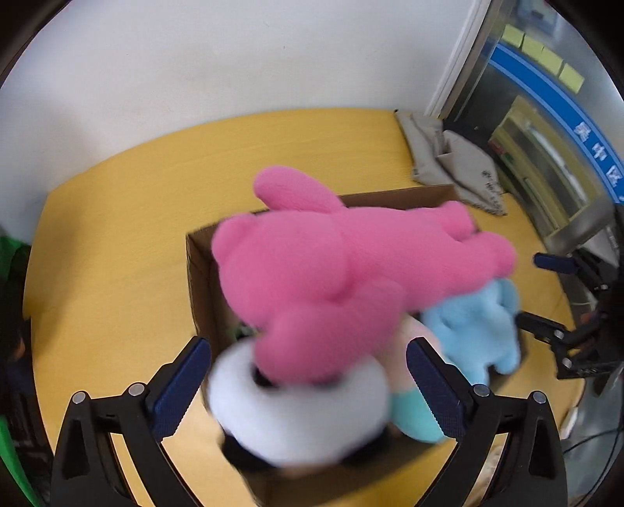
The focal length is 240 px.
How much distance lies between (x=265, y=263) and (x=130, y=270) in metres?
0.28

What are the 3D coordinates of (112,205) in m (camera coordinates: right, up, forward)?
(-0.407, 0.130, 0.364)

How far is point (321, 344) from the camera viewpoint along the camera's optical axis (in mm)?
166

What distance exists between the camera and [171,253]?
34.1 centimetres

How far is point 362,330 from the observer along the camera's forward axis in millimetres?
177

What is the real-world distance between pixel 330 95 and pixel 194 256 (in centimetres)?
58.4

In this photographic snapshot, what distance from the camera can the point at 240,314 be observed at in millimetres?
204

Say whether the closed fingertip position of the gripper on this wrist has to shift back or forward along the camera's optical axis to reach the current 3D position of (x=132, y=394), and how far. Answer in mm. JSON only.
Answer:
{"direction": "back", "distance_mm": 71}

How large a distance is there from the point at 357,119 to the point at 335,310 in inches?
24.13

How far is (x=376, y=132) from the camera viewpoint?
55.8cm

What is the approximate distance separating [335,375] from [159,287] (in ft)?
0.96

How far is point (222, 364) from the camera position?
205mm

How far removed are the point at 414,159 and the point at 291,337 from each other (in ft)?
1.70

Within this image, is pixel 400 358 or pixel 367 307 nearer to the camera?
pixel 367 307

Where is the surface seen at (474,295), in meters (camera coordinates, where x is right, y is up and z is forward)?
(0.229, -0.037, 0.274)

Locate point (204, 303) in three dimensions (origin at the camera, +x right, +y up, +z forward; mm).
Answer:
(-126, -42, 270)

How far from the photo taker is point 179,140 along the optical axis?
458 mm

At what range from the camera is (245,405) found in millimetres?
167

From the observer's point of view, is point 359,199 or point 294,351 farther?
point 359,199

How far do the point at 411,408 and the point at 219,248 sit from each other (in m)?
0.26

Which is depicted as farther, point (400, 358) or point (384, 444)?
point (400, 358)

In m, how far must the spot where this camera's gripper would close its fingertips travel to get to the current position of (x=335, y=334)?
0.05

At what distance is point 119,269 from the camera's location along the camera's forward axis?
31.5 cm

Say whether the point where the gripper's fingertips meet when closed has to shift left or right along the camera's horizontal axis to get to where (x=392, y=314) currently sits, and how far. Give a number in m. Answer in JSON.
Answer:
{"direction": "right", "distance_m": 0.072}

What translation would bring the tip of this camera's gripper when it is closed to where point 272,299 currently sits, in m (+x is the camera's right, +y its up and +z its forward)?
(-0.029, 0.010, 0.061)

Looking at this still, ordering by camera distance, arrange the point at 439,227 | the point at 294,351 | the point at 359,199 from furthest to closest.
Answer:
the point at 359,199 > the point at 439,227 > the point at 294,351

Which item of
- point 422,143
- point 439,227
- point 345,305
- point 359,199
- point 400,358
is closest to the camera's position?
point 345,305
